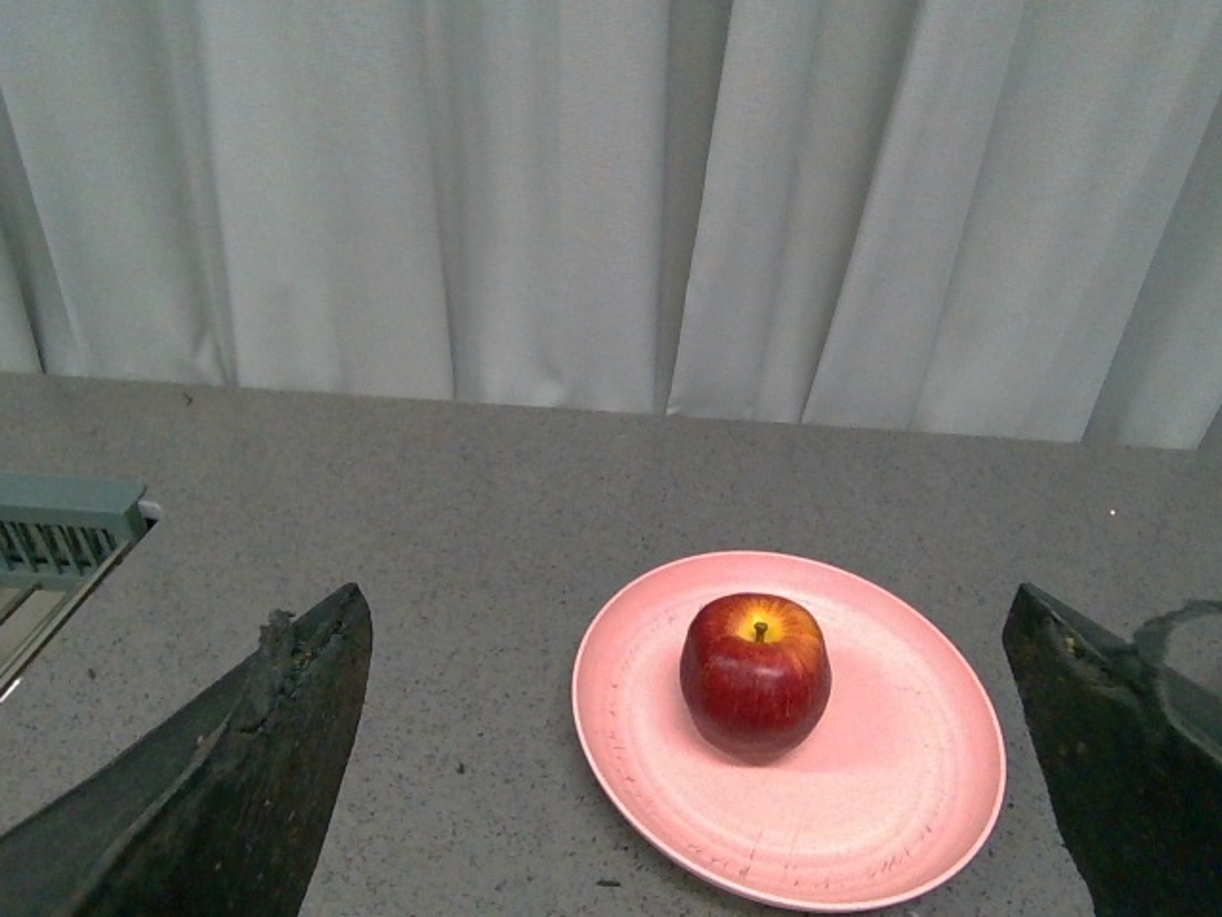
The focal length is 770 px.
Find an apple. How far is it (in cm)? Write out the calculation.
Location: (757, 673)
Edges: (755, 593), (755, 757)
Span in pixels = 757 − 593 = 164 px
True span ≈ 8.1 cm
Depth = focal length × true span / span in pixels = 770 × 8.1 / 164 = 38.0 cm
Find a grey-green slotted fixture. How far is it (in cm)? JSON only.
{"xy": [60, 528], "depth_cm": 56.2}
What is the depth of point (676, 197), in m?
0.61
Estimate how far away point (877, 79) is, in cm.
55.6
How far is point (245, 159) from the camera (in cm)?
60.7
